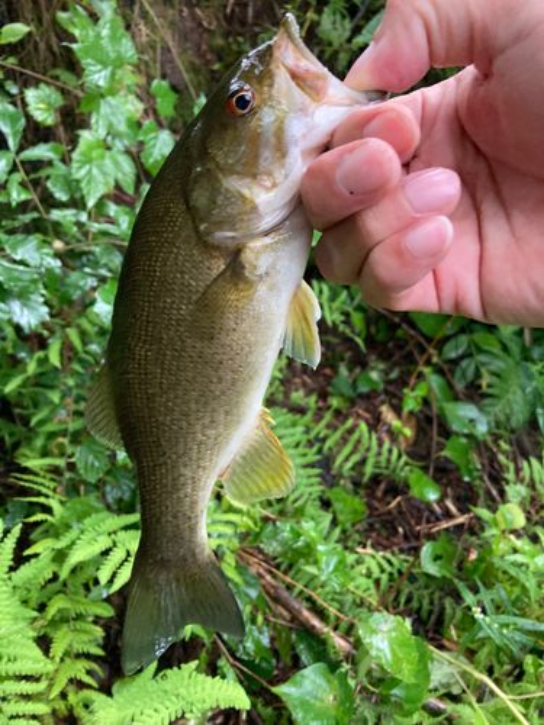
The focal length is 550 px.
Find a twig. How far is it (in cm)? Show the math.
Pixel: (301, 611)
Edges: (251, 567), (353, 654)
Size in the image = √((353 - 251)² + (654 - 567)²) = 134 px
Real size ≈ 9.0 cm
Distance from the camera = focal length × real size / size in the image = 550 × 9.0 / 134 = 36.9 cm
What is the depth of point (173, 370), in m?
0.227
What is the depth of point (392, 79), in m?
0.220
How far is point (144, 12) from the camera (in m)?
0.503
